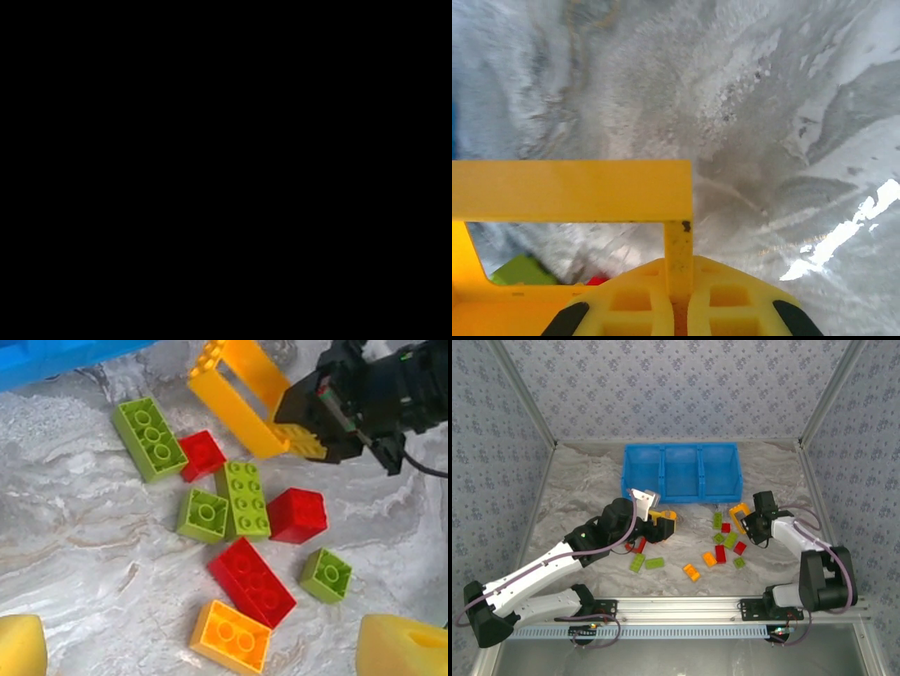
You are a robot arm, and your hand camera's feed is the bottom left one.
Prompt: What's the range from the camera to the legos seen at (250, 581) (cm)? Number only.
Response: 38

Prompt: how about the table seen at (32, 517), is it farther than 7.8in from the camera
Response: yes

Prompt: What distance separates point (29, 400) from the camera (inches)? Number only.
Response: 15

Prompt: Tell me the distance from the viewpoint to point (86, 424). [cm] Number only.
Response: 39

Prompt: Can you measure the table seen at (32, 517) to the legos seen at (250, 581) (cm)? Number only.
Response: 16

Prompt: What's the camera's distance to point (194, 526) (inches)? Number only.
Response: 15

